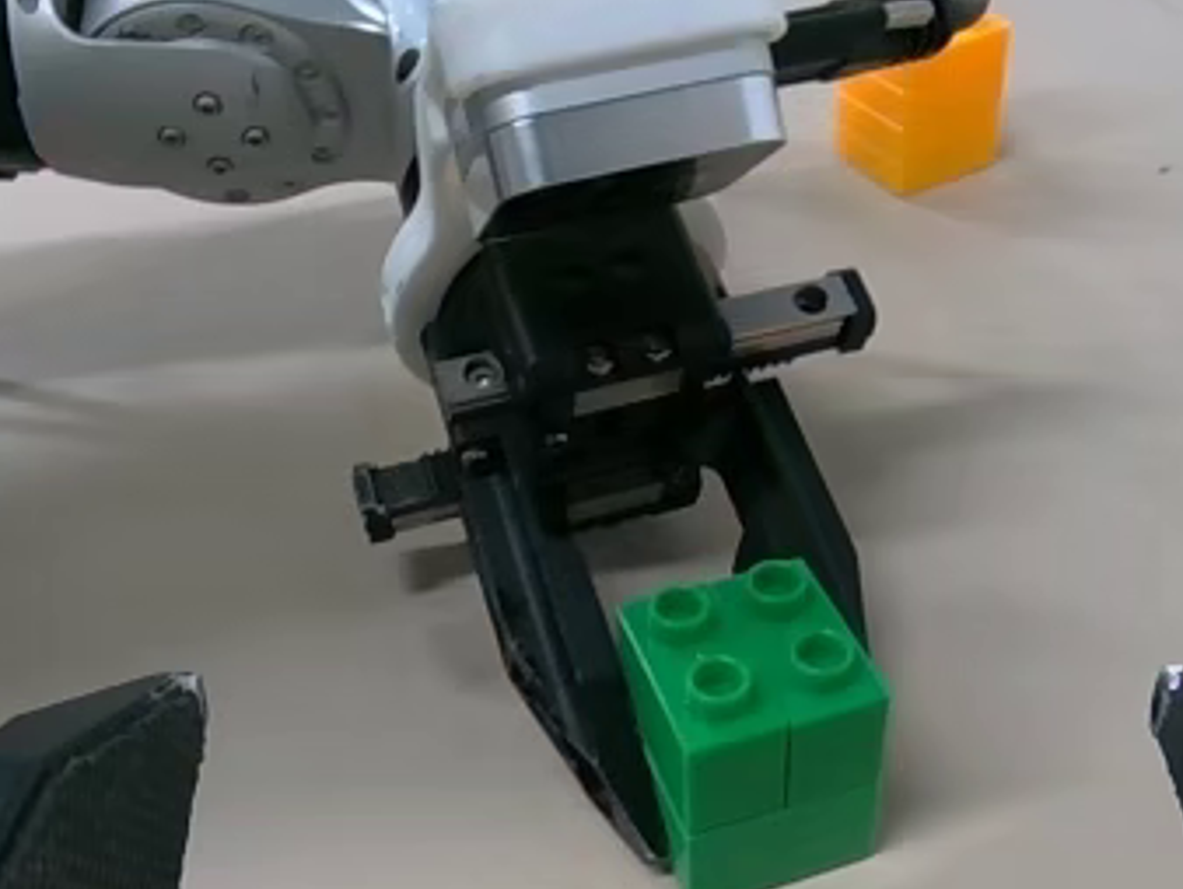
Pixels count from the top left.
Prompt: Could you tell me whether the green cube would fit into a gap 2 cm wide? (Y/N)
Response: N.

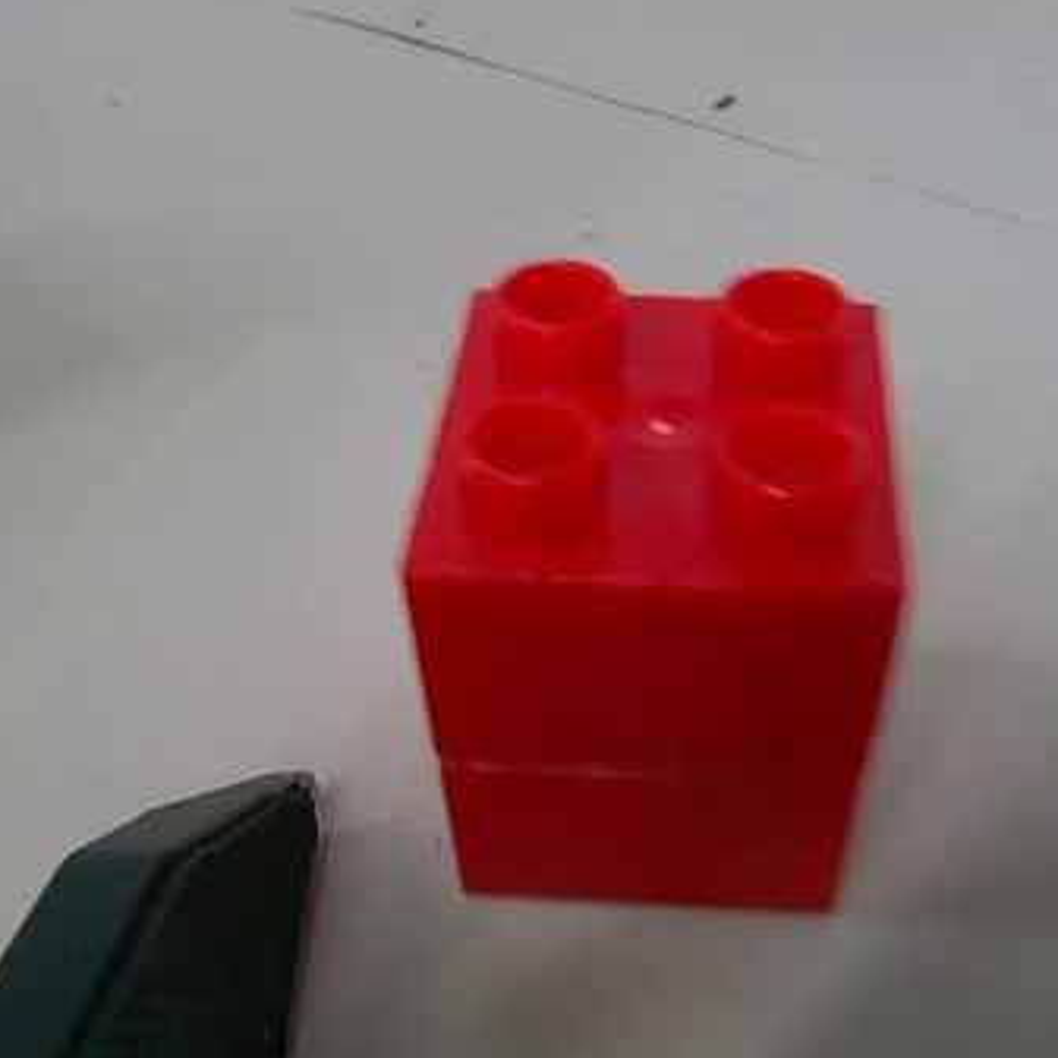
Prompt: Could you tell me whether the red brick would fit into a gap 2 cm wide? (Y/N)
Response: N.

